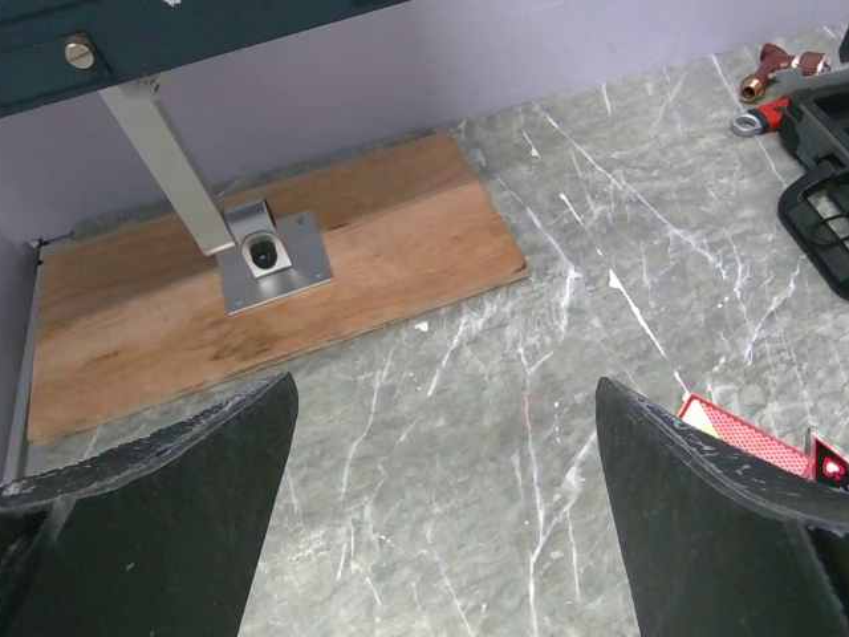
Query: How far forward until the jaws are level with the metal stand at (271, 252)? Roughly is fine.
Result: Something like 11in.
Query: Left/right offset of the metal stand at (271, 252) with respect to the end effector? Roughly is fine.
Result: 7in left.
